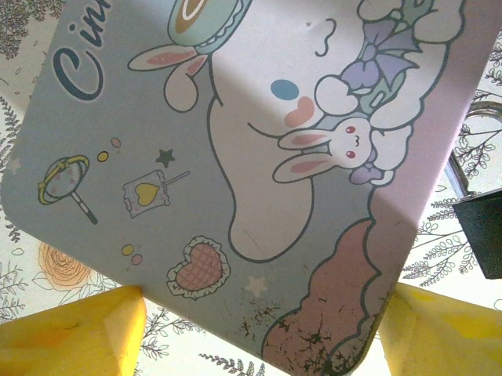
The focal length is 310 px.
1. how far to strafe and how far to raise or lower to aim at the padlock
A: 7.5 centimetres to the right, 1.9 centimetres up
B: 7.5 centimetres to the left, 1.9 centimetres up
A
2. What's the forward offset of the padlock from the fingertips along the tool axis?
2.0 centimetres.
